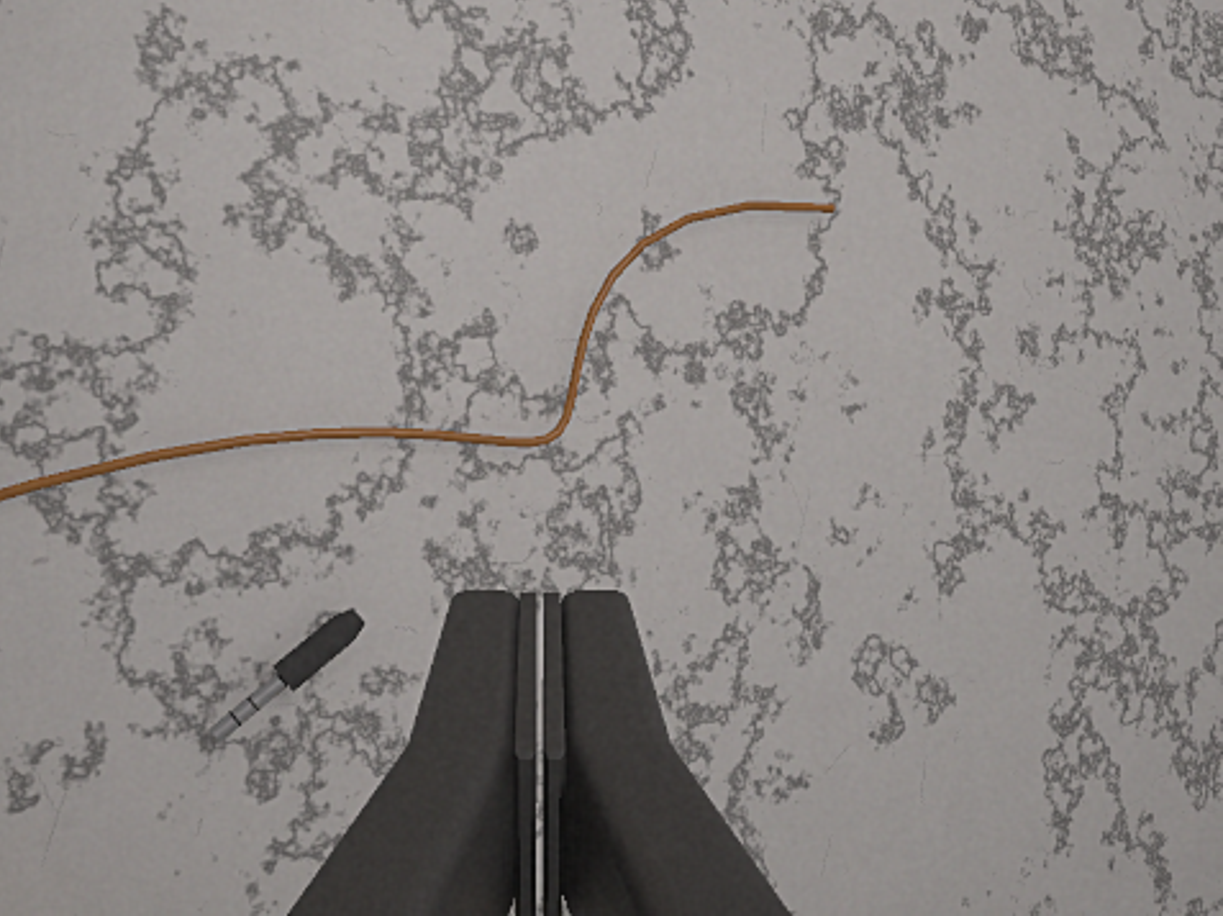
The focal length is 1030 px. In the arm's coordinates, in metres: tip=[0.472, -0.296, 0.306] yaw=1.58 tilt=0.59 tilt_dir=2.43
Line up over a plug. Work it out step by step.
Plug: pixel (296, 668)
Where the gripper would land: (222, 530)
Gap right in the image ≈ 0.025 m
Gap up in the image ≈ -0.049 m
Image right, in the arm's axes = (cos(yaw), sin(yaw)) = (cos(1.58), sin(1.58)) = (-0.009, 1.000)
Image up, in the arm's axes = (-sin(yaw), cos(yaw)) = (-1.000, -0.009)
Move = gap right * image right + gap up * image up = 0.025 * (-0.009, 1.000) + (-0.049) * (-1.000, -0.009) = (0.049, 0.025) m
Target = tip + move = (0.472, -0.296) + (0.049, 0.025) = (0.521, -0.271) m
Distance to move = sqrt(0.049^2 + 0.025^2) = 0.055 m
Lined up to begin with (within 0.02 m)? 0.055 >= 0.02, so no
